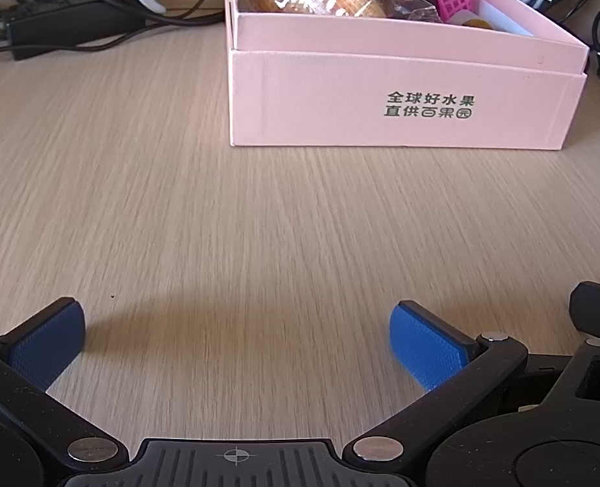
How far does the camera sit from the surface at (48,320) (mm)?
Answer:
107 mm
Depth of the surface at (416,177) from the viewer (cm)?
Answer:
22.3 cm
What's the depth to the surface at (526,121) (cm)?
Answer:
23.6 cm
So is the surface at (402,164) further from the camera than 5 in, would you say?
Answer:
yes
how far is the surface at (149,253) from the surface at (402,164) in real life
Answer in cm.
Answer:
12.7 cm
